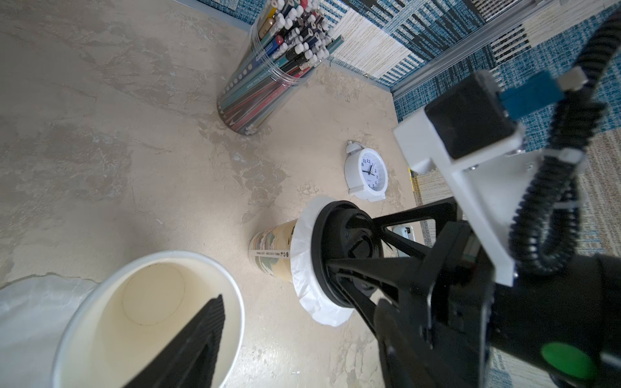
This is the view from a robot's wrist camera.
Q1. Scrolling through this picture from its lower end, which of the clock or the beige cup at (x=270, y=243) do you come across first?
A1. the beige cup

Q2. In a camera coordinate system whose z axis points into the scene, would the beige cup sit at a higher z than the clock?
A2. no

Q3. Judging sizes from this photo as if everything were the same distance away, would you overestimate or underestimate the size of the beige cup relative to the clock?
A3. overestimate

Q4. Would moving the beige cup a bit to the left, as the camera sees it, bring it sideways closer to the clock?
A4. no

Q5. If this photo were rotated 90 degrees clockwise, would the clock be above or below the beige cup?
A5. below

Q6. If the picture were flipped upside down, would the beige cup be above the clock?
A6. yes

